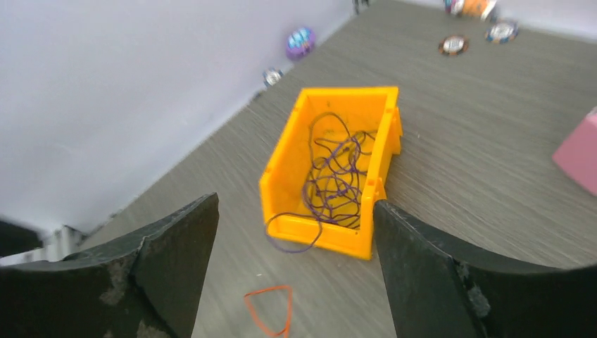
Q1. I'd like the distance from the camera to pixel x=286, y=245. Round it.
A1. 36 cm.

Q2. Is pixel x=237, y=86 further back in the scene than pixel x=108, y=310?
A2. Yes.

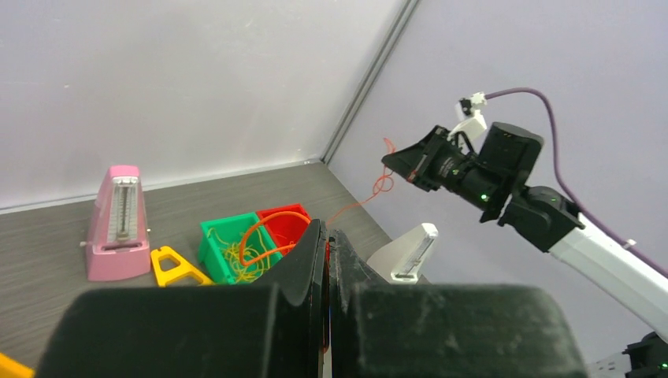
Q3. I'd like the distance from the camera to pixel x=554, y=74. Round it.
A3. 70 cm.

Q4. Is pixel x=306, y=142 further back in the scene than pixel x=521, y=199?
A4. Yes.

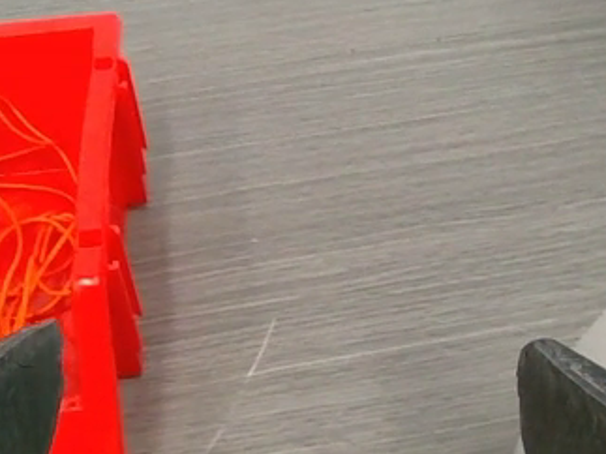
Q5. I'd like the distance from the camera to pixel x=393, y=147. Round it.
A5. 39 cm.

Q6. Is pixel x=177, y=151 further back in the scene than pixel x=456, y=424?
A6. Yes.

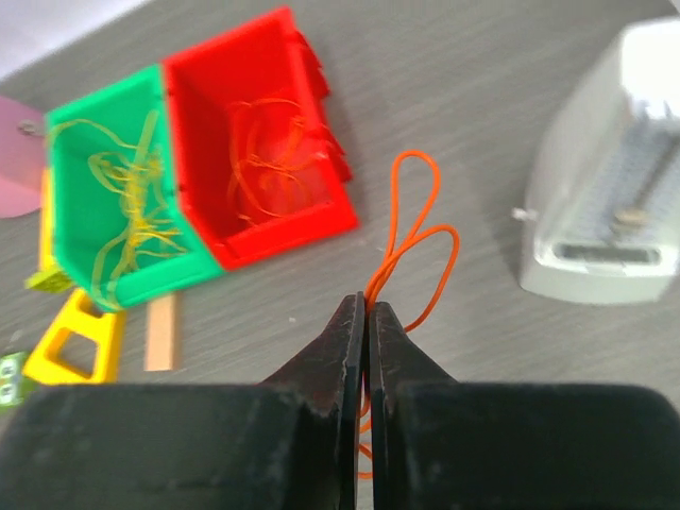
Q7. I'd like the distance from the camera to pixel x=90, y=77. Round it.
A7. 54 cm.

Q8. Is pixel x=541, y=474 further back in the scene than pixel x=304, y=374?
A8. No.

